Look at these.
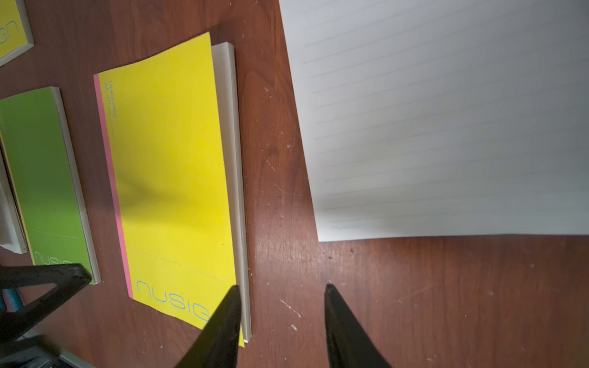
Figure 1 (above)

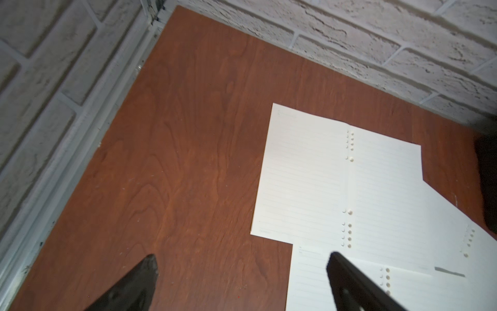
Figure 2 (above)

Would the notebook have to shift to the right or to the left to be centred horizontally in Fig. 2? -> Left
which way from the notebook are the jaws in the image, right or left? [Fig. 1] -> Right
